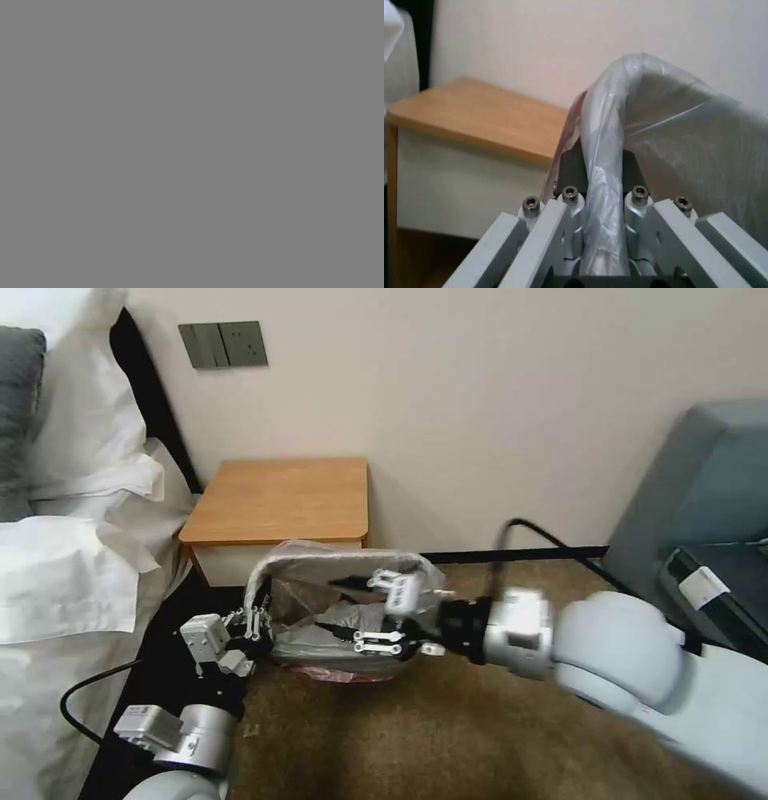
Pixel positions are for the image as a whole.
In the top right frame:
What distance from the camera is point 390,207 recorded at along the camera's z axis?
1.038ft

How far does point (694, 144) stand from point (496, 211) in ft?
1.051

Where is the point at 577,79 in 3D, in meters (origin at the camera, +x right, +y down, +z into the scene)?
(0.003, -0.159, 0.641)

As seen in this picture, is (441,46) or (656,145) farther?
(441,46)

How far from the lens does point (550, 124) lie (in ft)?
1.541

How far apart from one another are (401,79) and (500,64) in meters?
0.240

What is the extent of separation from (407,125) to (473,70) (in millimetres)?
346

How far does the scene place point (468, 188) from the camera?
12.90 inches

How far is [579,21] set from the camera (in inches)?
23.48

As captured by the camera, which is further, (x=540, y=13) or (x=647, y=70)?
(x=540, y=13)

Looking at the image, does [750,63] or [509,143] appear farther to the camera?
[750,63]

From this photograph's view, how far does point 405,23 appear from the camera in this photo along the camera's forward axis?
1.454 feet

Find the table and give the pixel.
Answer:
[475, 116]

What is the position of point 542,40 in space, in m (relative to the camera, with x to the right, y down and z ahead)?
(-0.102, -0.236, 0.593)

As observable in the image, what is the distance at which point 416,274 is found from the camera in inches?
17.34

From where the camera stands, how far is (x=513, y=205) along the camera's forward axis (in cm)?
35.0

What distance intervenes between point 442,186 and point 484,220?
82 mm

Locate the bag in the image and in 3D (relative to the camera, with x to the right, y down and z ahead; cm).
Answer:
[664,132], at (6.5, -0.6, 14.2)

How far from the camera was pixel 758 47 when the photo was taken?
0.713 metres
